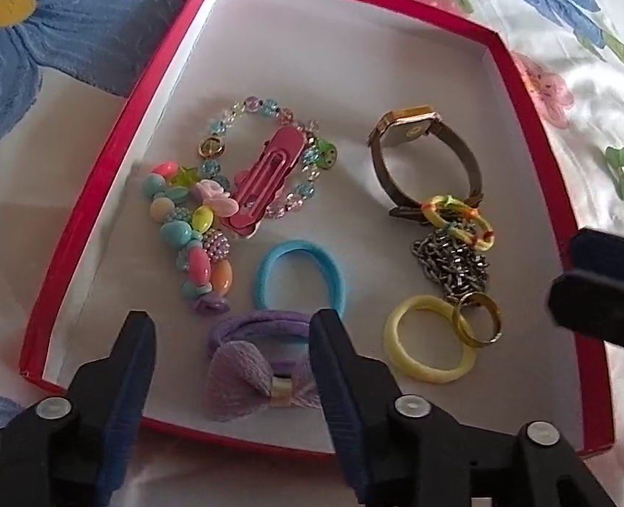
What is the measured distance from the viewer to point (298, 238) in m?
0.184

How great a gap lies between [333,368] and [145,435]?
6.1 centimetres

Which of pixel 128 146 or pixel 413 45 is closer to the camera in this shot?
pixel 128 146

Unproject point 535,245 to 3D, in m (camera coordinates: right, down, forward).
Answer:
(0.118, -0.002, 0.217)

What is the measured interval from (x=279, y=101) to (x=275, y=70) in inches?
1.02

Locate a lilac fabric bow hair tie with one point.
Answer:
(250,366)

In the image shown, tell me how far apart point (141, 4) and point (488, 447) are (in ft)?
0.878

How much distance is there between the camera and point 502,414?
16.8 centimetres

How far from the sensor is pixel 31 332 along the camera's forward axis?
110 mm

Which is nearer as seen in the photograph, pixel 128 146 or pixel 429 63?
pixel 128 146

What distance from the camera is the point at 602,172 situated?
29.0 cm

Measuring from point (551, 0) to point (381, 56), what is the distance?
371mm

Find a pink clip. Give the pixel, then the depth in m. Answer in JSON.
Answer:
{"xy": [269, 176], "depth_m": 0.185}

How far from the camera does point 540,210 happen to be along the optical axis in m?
0.223

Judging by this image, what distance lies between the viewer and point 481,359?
0.177 m

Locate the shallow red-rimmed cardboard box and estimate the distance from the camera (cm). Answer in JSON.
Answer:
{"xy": [108, 176], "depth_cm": 15.3}

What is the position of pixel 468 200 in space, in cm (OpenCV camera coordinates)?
(7.7, -2.4, 21.1)

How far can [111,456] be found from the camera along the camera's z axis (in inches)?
2.83

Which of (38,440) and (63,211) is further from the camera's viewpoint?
(63,211)

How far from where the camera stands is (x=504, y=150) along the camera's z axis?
0.840ft
